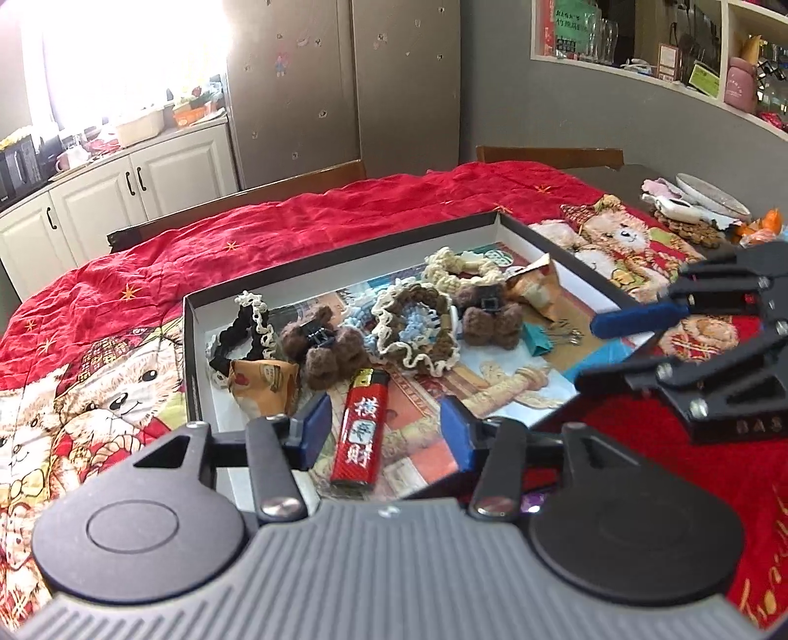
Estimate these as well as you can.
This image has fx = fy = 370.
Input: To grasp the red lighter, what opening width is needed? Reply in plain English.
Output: The real width of the red lighter is roughly 2.4 centimetres.
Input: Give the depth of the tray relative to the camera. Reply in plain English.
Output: The camera is separated from the tray by 19.5 centimetres.
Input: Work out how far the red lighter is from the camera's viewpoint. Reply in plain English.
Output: The range from the camera to the red lighter is 18.3 centimetres.
